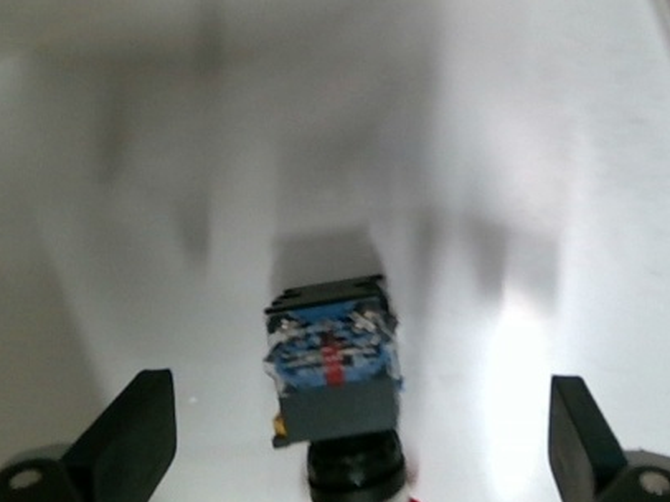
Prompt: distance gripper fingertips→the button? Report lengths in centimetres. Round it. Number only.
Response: 3

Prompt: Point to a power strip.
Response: Not in frame

